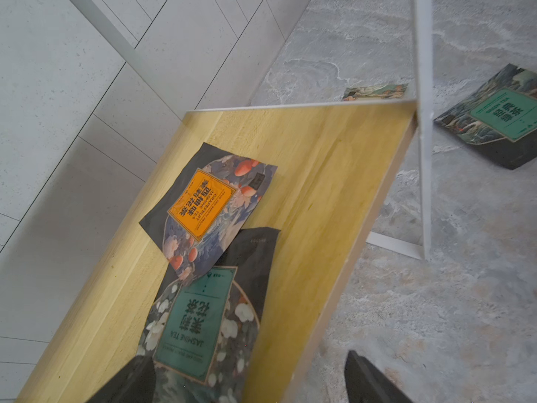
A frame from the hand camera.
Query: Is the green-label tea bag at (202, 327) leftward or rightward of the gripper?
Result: left
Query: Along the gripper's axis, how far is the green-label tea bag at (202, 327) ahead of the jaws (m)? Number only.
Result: 0.019
